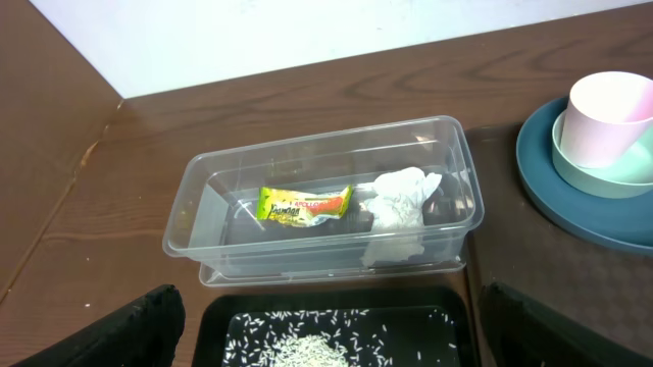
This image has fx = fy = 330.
**Question:** How much distance separates the camera from the cup at (619, 108)?
Options: 55.6 inches | 27.1 inches | 114.0 inches | 13.2 inches
**Answer:** 13.2 inches

**Question:** Is the fingertip distance to the rice-strewn black tray at (420, 314) shorter than 5.4 inches?
Options: Yes | No
**Answer:** No

**Question:** What's the straight-line gap from fingertip to the white tissue at (404, 188)?
Options: 12.1 inches | 6.0 inches | 24.6 inches | 49.9 inches
**Answer:** 12.1 inches

**Question:** Determine the axial distance between the fingertips and the yellow-green-orange snack wrapper at (300, 209).
Options: 3.4 inches | 6.3 inches | 11.5 inches
**Answer:** 11.5 inches

**Question:** How far does the yellow-green-orange snack wrapper at (300, 209) sit to either side of the jaws?
Options: left 1.4 inches | right 1.4 inches
**Answer:** left 1.4 inches

**Question:** How far apart sideways are the gripper tips and the cup at (619, 108), and in what direction?
Options: right 11.7 inches | left 11.7 inches
**Answer:** right 11.7 inches

